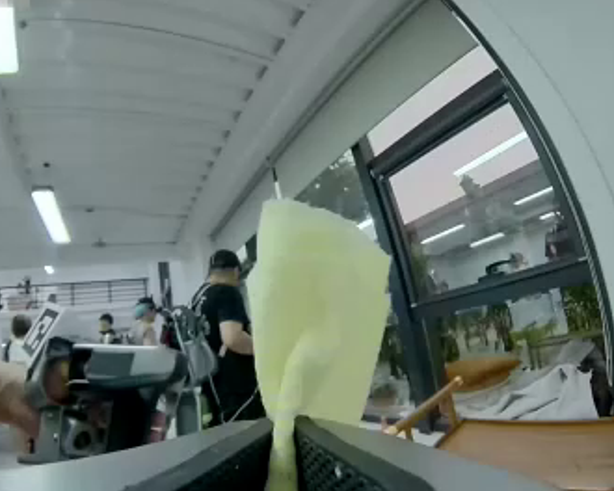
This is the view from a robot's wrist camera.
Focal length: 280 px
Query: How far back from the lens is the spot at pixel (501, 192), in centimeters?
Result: 111.9 centimeters
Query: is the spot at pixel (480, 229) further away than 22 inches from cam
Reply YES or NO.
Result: YES
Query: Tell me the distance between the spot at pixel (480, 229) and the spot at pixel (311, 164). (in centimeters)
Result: 121.8 centimeters
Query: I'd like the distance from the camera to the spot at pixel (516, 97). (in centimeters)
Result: 99.5 centimeters
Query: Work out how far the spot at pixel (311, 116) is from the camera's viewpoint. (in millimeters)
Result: 2010 millimeters
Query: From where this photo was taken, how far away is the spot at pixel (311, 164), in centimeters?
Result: 201.5 centimeters
